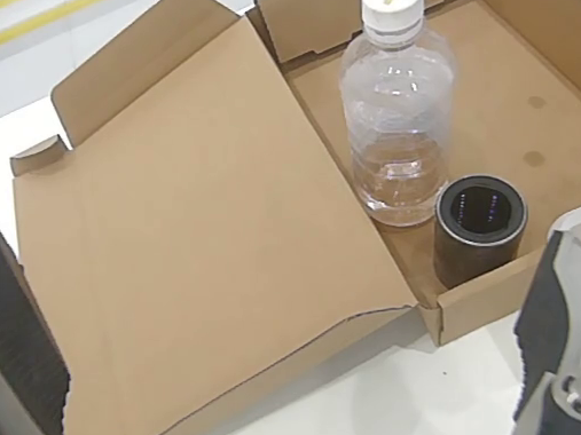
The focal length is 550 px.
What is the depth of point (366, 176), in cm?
36.8
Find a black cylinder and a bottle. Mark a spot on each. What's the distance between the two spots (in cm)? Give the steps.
Black cylinder: at (478, 213), depth ≈ 33.8 cm
Bottle: at (397, 82), depth ≈ 29.6 cm
Gap across the image ≈ 9.3 cm
Depth gap = 33.8 − 29.6 = 4.2 cm
Distance = √(gap across the image² + depth gap²) = √(9.3² + 4.2²) = 10.2 cm
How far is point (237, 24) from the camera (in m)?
0.474
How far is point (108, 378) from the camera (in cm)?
37.7
